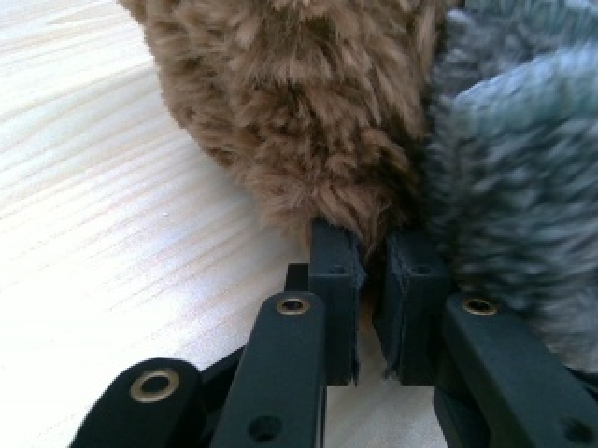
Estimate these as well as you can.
In this picture, how far from the camera is the point at (135,127), in centimetres? Just the number.
16.3

Between the point at (298,157) and the point at (507,49), which is nearer the lens?
point at (507,49)

How far is it from the point at (324,202) over to the point at (204,64), in centimetres? Just the number.
4.3

Report the depth value at the point at (595,40). Give it in centimetres. Just the number.
6.0

From the camera, how far is the point at (324,202), in centimetres? Just the number.
8.9

Is the point at (204,64) located more distant from the camera compared to the point at (593,135)? Answer yes or no.
yes

How far from the point at (135,127) is the point at (507,49), in centimetres? Just the number.
13.8

